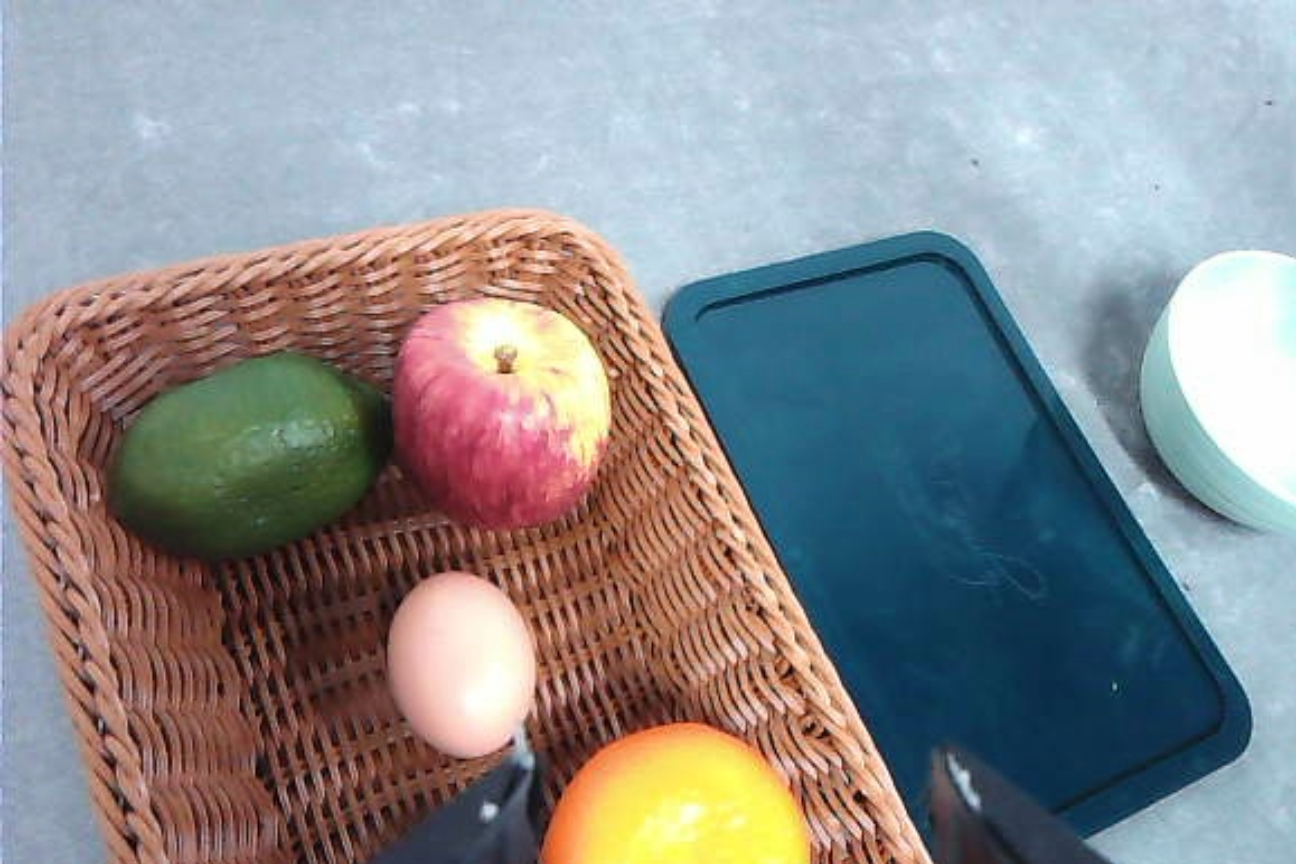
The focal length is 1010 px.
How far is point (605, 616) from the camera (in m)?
0.365
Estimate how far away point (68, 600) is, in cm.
27.2
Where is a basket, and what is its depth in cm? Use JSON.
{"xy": [256, 766], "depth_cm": 31.5}
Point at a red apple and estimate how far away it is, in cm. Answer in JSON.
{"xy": [500, 381], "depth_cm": 31.3}
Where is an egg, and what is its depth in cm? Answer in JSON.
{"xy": [459, 639], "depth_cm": 30.8}
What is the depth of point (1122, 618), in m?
0.427
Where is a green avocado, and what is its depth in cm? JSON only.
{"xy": [256, 453], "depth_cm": 30.4}
